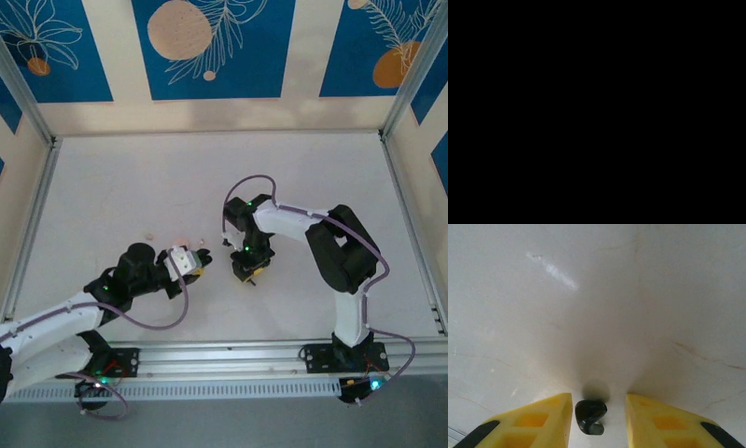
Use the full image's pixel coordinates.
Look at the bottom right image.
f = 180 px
[request] Relative to the gripper, how far over to the left or right is the black earbud located at column 589, row 414? [cm]
[reply] To be in line with the black earbud located at column 589, row 414, the fingertips should slide 0.5 cm left.
[request] From where this photo was taken, how far away is the black earbud located at column 589, row 414? [cm]
[reply] The image puts the black earbud located at column 589, row 414 at a depth of 9.1 cm.
